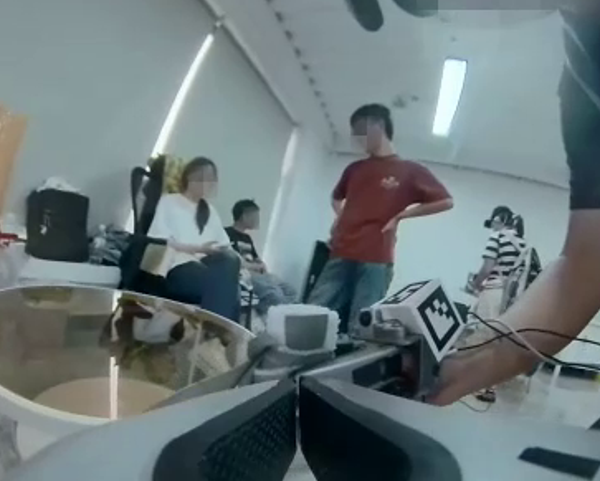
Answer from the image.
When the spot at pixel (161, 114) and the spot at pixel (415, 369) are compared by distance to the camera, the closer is the spot at pixel (415, 369).
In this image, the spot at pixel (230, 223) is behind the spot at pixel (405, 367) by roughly 228 cm.
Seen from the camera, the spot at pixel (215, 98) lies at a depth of 207 cm.
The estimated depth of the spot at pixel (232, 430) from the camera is 7 cm.
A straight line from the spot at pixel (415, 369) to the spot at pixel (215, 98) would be 251 cm long.
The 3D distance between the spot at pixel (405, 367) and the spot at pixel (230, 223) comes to 244 cm.
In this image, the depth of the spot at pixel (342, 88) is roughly 307 cm.
